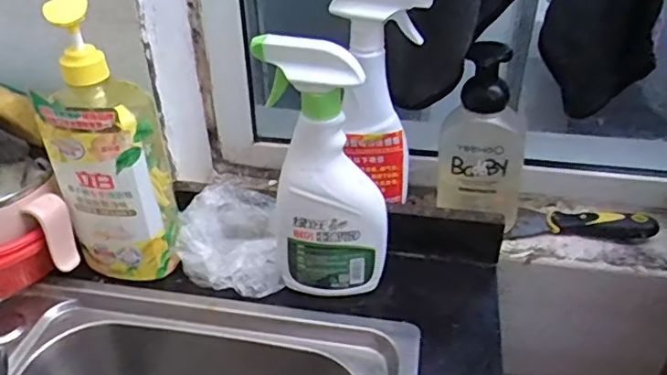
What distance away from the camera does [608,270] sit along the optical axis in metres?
0.600

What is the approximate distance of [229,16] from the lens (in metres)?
0.635

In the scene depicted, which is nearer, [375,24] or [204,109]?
[375,24]

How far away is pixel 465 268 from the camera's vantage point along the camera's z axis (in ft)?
1.941

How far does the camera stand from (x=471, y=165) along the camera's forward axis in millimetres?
596

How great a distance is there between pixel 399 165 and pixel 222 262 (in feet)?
0.682

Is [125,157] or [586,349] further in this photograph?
[586,349]

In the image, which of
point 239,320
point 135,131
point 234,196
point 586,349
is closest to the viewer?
point 135,131

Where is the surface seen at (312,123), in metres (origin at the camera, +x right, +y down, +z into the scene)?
(-0.017, -0.051, 0.463)

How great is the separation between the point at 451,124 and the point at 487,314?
0.189 m

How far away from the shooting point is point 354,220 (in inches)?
19.91

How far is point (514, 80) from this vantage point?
45.77 inches

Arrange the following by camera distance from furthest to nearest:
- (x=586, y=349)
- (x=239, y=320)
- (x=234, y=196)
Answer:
(x=586, y=349) → (x=234, y=196) → (x=239, y=320)

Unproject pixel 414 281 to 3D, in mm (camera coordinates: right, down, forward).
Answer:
(80, 93, 575)

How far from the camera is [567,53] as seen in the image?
1.915ft

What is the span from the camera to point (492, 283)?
0.585m

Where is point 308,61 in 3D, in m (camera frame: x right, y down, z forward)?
(-0.019, -0.095, 0.439)

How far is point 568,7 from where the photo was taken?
541 mm

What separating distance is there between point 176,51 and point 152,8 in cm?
7.1

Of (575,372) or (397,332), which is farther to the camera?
(575,372)

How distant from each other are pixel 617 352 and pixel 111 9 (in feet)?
2.153

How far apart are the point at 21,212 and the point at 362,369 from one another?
0.333m
